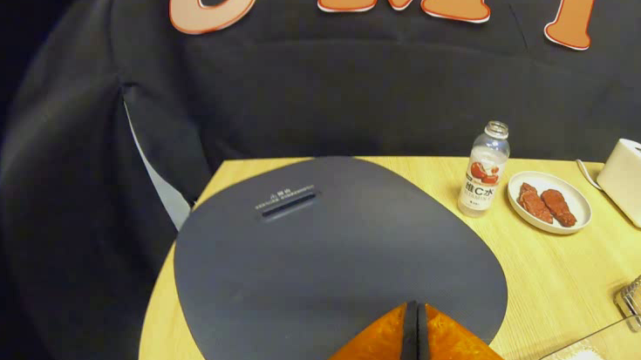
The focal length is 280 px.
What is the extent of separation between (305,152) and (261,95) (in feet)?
0.659

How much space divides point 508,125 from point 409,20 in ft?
1.282

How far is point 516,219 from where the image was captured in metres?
0.429

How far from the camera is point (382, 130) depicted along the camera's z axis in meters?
0.647

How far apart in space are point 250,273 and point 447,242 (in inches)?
5.55

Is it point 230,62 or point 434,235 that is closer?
point 434,235

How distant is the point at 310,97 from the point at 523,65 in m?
0.505

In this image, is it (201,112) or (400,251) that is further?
(201,112)

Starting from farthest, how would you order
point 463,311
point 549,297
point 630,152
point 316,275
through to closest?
1. point 630,152
2. point 549,297
3. point 316,275
4. point 463,311

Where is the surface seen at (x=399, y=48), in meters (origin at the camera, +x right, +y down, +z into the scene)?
(0.143, -0.316, 0.508)

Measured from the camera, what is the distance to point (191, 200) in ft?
3.031

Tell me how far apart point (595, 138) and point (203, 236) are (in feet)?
3.228

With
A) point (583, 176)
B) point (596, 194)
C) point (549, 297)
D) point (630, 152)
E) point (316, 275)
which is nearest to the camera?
point (316, 275)

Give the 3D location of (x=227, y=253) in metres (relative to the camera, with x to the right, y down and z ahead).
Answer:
(-0.073, 0.058, 0.194)

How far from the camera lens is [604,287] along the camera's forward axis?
0.242 metres

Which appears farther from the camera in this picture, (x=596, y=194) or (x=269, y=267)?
(x=596, y=194)

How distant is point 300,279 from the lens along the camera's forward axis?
0.557ft

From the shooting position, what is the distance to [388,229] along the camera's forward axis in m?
0.196

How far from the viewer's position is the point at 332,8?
0.466m

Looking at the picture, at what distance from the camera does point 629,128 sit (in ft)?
1.511

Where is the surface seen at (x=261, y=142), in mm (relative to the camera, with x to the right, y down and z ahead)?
(-160, -110, 722)

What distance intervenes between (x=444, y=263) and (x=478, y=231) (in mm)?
323

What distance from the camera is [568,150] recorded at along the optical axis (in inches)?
22.86
